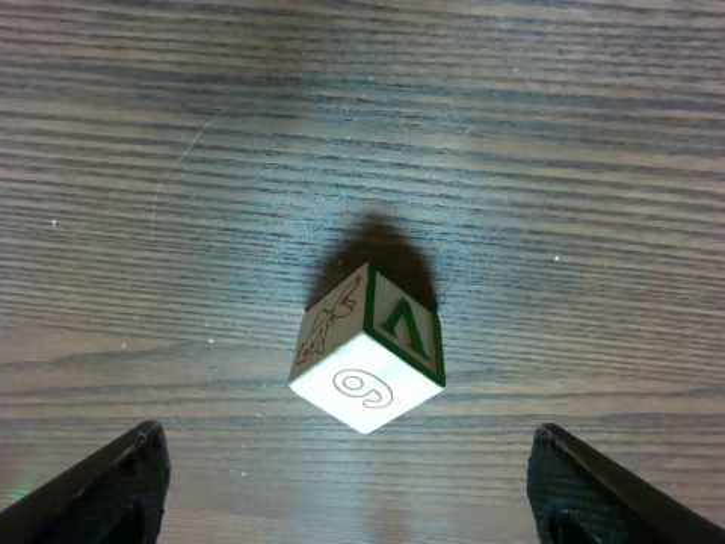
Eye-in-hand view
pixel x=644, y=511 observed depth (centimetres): 6
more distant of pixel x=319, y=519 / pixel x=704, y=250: pixel x=319, y=519
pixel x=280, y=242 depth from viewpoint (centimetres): 14
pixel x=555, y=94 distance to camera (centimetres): 11
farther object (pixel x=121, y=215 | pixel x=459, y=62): pixel x=121, y=215
